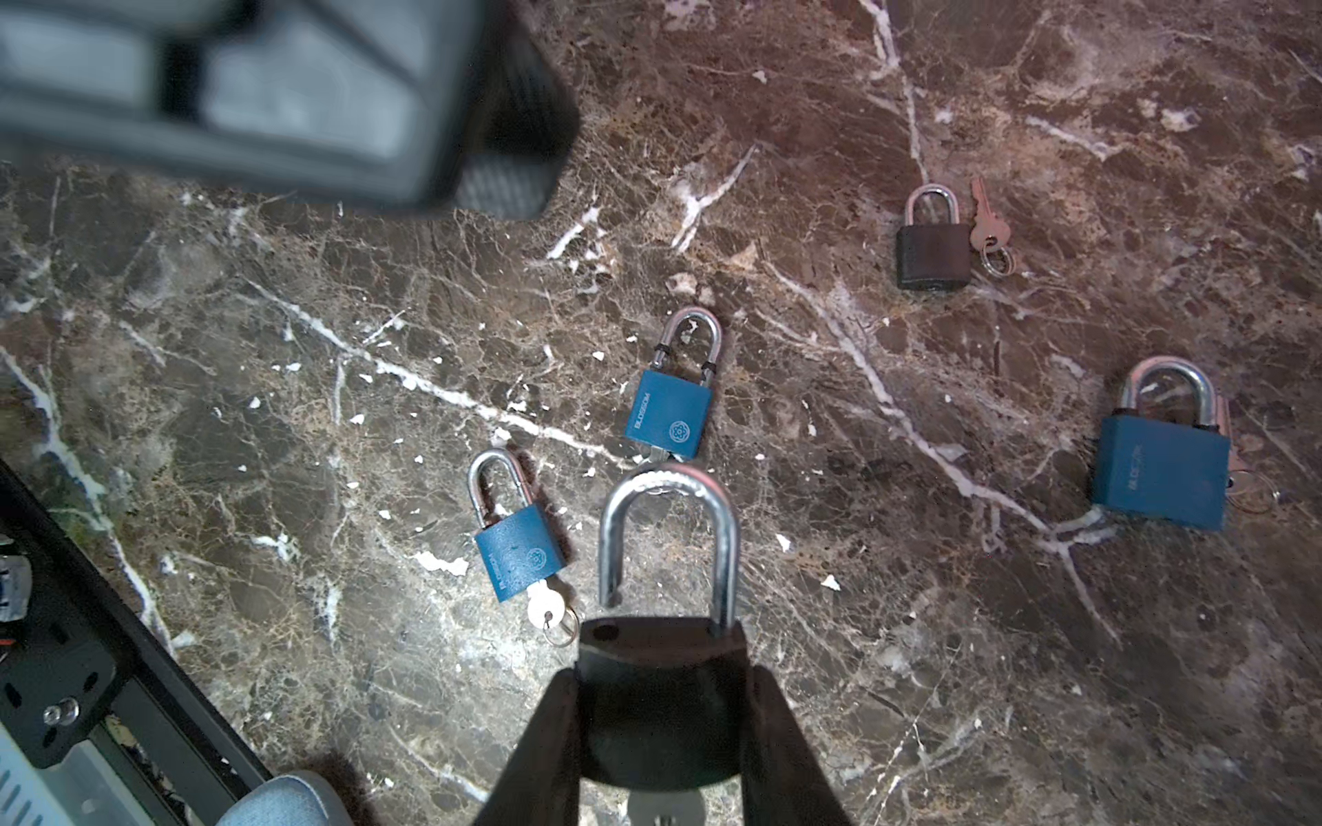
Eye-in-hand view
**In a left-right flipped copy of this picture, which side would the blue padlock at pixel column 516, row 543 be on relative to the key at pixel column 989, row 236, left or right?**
Right

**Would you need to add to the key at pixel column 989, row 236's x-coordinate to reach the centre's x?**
No

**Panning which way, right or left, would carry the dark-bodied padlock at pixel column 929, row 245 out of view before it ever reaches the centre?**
Left

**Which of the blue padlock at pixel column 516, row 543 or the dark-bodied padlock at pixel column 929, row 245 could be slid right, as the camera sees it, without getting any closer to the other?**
The dark-bodied padlock

